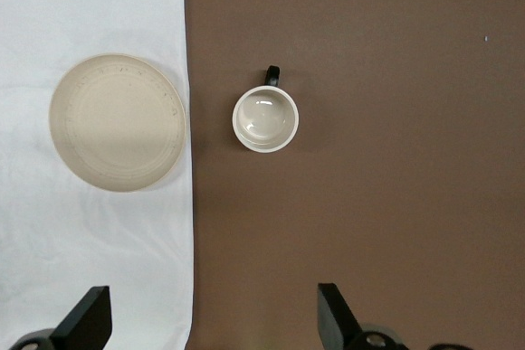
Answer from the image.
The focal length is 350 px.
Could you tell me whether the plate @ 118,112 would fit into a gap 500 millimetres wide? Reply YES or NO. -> YES
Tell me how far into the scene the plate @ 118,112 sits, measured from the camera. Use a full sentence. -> The distance from the camera to the plate @ 118,112 comes out to 586 millimetres.
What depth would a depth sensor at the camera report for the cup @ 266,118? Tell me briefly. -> The cup @ 266,118 appears at a camera distance of 581 millimetres.
